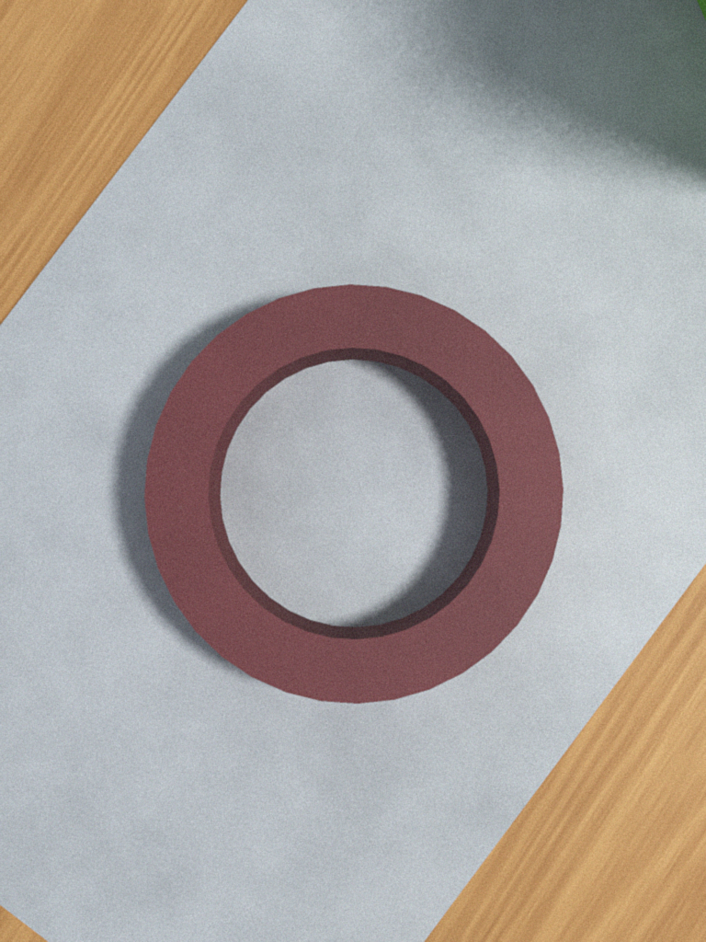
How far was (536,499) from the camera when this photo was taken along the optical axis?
0.864ft

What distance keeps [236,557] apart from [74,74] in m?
0.146

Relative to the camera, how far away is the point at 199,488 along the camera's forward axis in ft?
0.865

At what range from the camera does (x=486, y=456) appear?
0.278m

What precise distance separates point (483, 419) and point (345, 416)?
4.4 cm

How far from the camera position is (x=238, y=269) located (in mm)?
289

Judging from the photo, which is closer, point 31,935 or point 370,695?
point 370,695

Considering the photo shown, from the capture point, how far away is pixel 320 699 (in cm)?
26.2

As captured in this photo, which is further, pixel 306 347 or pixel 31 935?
pixel 31 935

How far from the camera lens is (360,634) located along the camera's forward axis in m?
0.271

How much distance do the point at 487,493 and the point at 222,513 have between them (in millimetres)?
76

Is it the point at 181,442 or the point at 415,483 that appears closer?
the point at 181,442

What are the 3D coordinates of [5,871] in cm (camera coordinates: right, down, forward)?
(-9.8, 11.3, 28.5)

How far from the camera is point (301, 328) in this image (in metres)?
0.264

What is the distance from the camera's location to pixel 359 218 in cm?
28.9

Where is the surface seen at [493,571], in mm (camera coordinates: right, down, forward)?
(36, 26, 263)

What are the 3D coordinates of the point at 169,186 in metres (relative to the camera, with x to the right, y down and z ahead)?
(-0.052, -0.081, 0.289)

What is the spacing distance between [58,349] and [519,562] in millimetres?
143

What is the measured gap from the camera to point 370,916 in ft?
0.935

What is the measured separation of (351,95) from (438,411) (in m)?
0.094

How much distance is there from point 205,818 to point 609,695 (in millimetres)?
120
